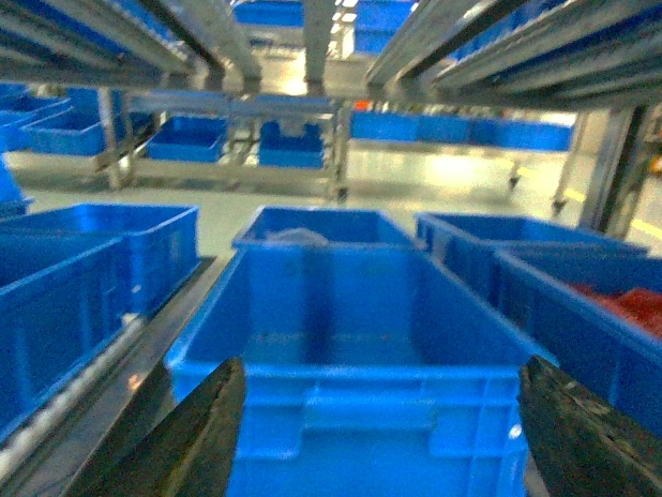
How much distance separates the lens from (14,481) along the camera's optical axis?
43.8 centimetres

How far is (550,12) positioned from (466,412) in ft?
1.68

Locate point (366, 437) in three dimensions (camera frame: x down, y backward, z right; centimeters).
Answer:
(15.4, -34.1, 2.9)

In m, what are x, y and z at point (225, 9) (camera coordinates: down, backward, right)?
(-0.310, -0.554, -0.137)

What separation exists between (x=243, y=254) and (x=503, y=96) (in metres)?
0.78

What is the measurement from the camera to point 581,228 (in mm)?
1036

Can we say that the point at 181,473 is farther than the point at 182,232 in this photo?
No

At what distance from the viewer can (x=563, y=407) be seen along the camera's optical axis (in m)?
0.08

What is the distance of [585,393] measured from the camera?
8.1 centimetres

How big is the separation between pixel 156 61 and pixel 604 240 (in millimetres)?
1027

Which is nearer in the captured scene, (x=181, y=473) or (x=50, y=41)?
(x=181, y=473)

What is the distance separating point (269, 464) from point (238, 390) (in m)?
0.29

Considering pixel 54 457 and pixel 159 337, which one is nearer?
pixel 54 457

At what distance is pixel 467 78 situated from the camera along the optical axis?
0.93 meters

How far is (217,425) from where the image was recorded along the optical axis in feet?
0.27

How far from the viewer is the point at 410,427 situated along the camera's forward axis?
32.5 cm

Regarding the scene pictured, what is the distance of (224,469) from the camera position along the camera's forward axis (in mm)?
84

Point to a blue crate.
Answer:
(350, 355)
